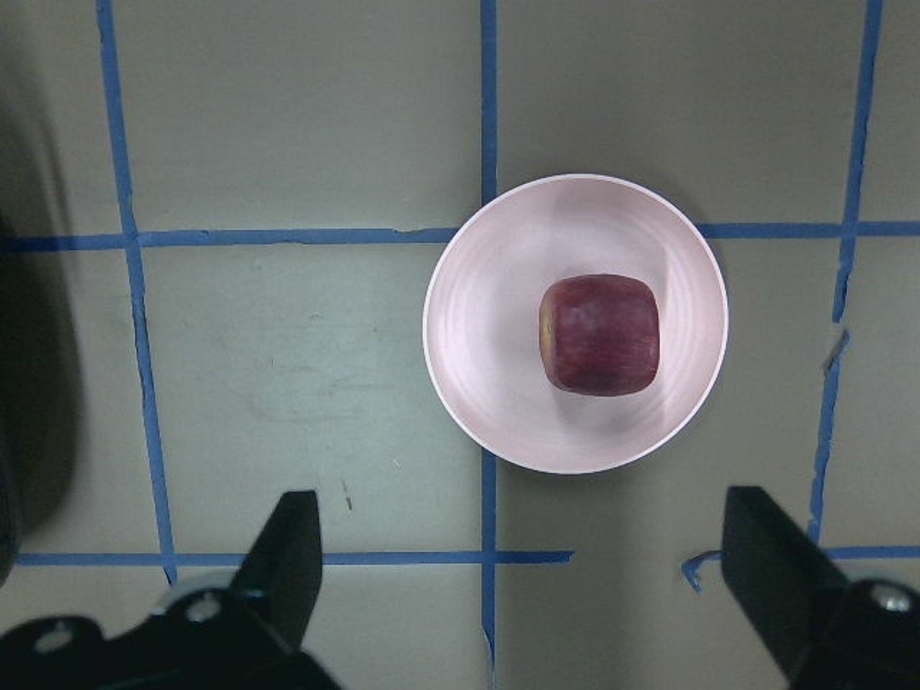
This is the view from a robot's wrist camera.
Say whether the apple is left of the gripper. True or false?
false
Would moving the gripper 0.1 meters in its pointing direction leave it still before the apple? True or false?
true
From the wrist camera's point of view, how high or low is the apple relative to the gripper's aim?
0.005 meters up
